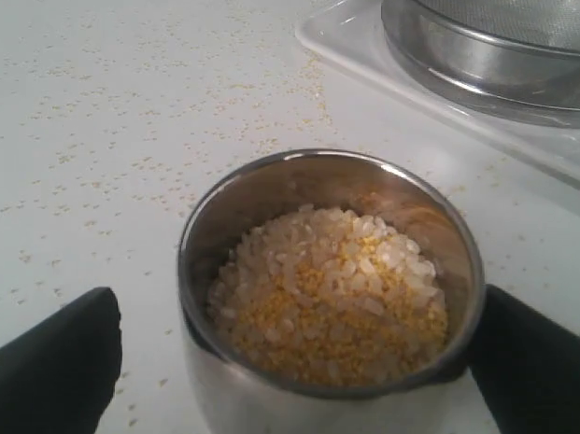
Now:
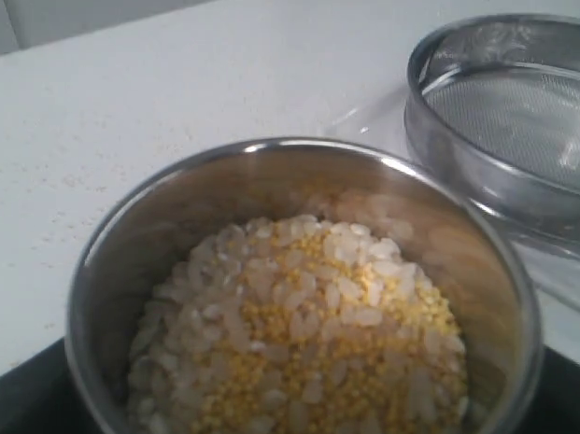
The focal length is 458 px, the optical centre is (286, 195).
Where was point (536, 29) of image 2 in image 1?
out of view
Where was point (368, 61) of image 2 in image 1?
out of view
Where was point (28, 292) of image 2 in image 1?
[20, 159]
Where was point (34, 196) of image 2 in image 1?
[24, 85]
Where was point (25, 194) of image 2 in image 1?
[17, 84]
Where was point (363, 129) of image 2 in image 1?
[344, 22]
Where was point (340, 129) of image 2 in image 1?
[320, 22]
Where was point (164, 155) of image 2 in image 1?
[148, 49]
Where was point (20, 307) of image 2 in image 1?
[13, 171]
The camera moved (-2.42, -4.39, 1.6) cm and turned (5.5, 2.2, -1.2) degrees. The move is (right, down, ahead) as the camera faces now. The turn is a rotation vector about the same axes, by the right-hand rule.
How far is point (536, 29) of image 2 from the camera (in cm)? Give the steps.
Same point in image 1: out of view, so can't triangulate
Estimated depth ≈ 35.6 cm
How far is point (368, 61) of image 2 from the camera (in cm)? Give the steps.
Same point in image 1: out of view, so can't triangulate
Estimated depth ≈ 42.6 cm
